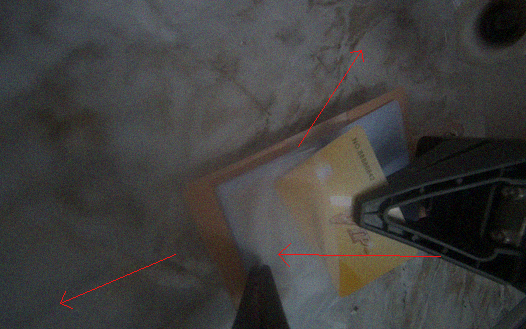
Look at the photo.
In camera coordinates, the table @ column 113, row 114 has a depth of 0.078 meters.
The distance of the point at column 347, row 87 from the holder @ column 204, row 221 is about 0.122 meters.
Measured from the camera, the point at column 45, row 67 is 0.070 meters away.
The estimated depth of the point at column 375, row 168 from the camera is 0.100 meters.
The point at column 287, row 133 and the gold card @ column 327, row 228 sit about 0.056 meters from each other.
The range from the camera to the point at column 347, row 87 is 0.127 meters.
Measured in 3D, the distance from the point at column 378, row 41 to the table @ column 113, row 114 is 0.176 meters.
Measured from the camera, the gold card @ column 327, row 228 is 0.104 meters away.
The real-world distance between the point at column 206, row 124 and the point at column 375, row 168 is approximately 0.092 meters.
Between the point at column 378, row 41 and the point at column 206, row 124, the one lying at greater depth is the point at column 378, row 41.
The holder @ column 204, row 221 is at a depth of 0.090 meters.
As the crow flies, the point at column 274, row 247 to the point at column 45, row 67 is 0.120 meters.
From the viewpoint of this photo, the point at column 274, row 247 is 0.099 meters away.
